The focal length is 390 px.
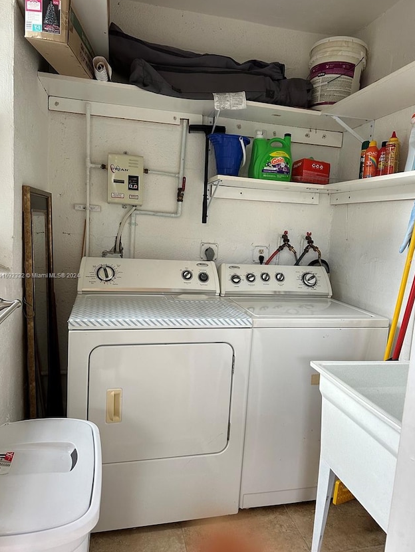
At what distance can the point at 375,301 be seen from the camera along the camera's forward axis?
213 centimetres

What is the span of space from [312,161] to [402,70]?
747mm

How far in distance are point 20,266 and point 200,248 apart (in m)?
1.08

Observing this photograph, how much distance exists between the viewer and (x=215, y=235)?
2.42 m

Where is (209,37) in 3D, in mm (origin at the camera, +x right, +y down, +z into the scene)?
(14, -1393, 2299)

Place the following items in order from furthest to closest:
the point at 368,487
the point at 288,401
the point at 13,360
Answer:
the point at 288,401
the point at 13,360
the point at 368,487

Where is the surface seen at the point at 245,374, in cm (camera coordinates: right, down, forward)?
(17, 45, 178)

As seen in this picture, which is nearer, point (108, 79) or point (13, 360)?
point (13, 360)

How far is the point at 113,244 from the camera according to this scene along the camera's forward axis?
227 centimetres

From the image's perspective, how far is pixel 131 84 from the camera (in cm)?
188

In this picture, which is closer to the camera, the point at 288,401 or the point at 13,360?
the point at 13,360

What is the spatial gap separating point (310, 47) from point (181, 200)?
4.12ft

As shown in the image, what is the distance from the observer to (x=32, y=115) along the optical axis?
1742 millimetres

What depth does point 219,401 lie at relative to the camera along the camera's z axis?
176 cm

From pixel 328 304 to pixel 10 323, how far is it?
1.60 m

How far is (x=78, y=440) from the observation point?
127cm

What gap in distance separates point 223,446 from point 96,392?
2.09 feet

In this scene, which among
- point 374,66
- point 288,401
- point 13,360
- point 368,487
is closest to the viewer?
point 368,487

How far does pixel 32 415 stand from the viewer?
1777 millimetres

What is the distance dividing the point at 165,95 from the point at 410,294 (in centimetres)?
151

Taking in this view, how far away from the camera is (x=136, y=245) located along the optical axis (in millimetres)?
2305

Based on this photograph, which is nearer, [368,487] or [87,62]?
[368,487]

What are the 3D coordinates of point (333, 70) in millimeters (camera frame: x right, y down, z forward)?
(680, -1112, 2127)
